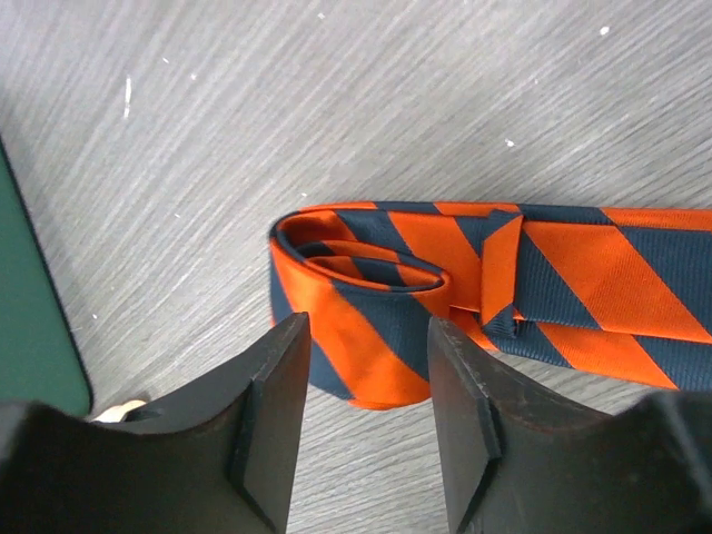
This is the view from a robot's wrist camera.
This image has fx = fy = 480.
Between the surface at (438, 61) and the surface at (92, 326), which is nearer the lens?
the surface at (438, 61)

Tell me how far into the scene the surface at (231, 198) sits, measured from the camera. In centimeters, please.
25.7 centimeters

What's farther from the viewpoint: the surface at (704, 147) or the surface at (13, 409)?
the surface at (704, 147)

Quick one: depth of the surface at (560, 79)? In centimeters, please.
16.0 centimeters

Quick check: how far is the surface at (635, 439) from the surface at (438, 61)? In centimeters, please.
17.3 centimeters

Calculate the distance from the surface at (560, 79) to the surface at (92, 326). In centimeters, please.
34.7 centimeters

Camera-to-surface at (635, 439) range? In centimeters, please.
3.8 centimeters

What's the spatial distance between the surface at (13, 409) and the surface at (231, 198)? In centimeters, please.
23.1 centimeters

